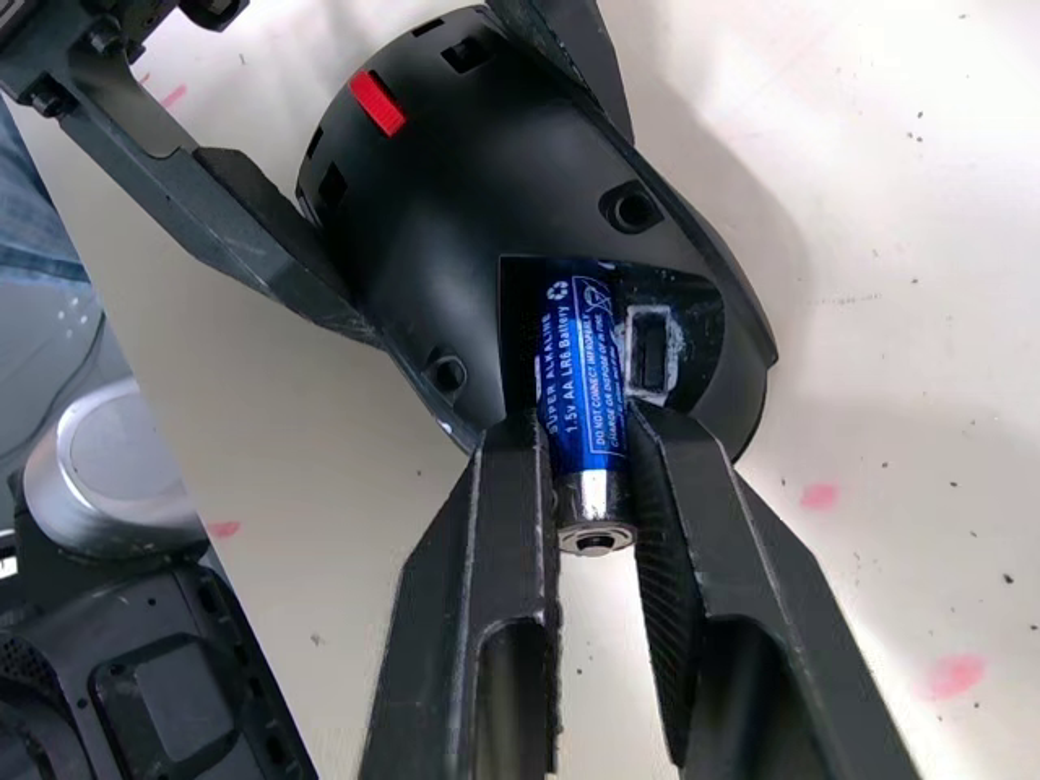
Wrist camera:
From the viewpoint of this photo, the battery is 0.098 metres away.
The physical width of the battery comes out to 0.013 metres.
